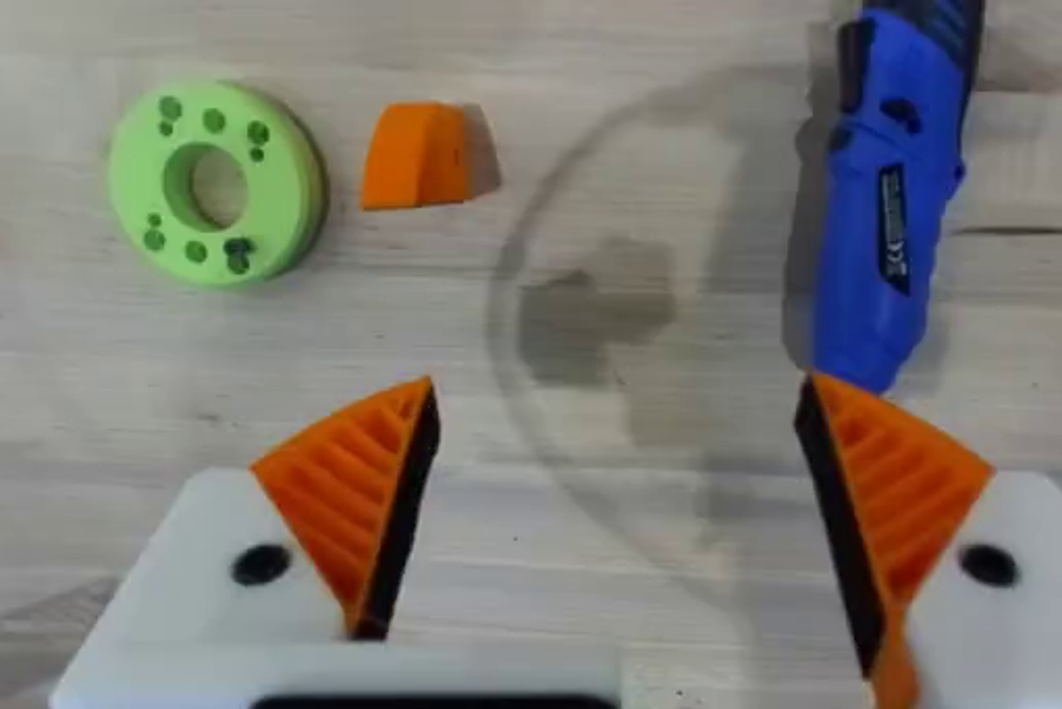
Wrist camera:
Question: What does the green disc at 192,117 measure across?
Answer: 0.092 m

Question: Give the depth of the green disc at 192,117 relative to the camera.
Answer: 0.322 m

